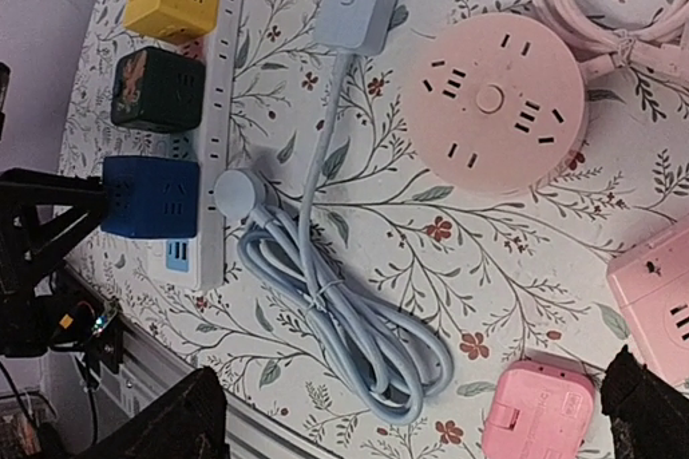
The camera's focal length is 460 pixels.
Prompt: Would the flat pink square plug remain out ahead of the end effector after it moves 0.13 m forward?
Response: no

Prompt: How far must the end effector move forward until its tips are level with the pink cube adapter?
Response: 0.05 m

Prompt: Across and up/down, how far is the flat pink square plug from where the TCP is pointing?
Response: right by 0.07 m, down by 0.13 m

Prompt: Per the end effector's camera, does it need to go up or down to point at the round pink socket hub?
Response: up

